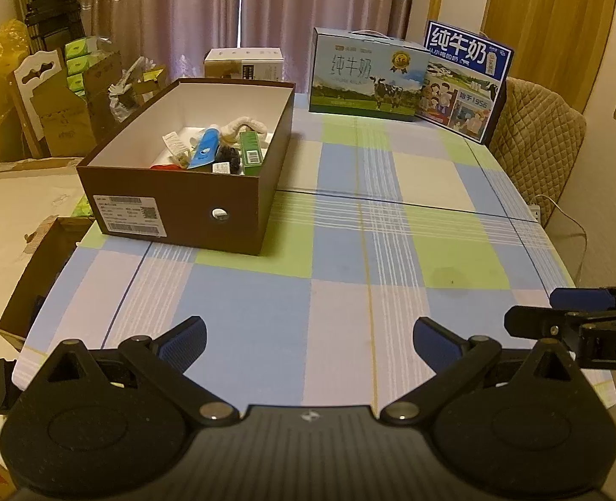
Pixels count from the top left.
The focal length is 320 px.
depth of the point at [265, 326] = 31 centimetres.
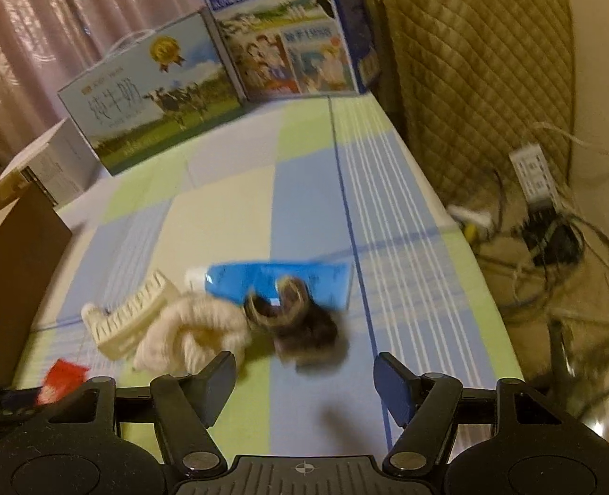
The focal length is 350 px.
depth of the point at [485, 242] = 58 centimetres.
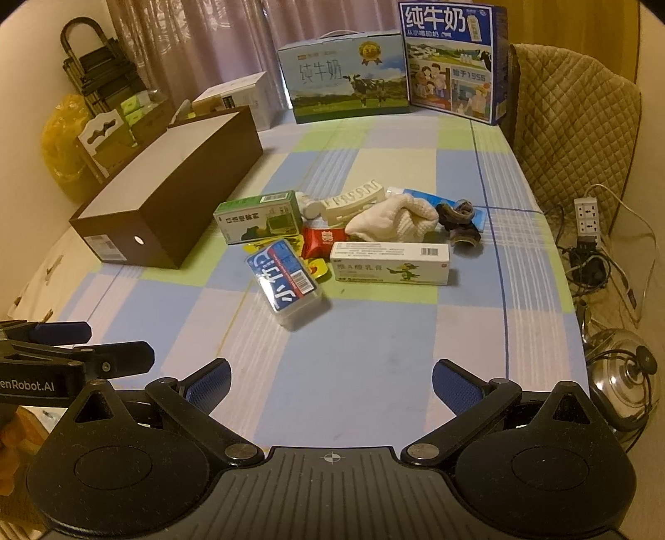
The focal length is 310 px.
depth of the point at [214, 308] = 36 centimetres.
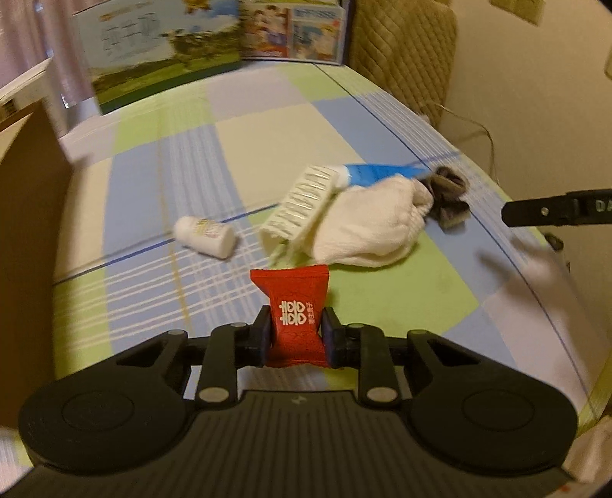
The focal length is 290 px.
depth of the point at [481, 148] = 71 centimetres.
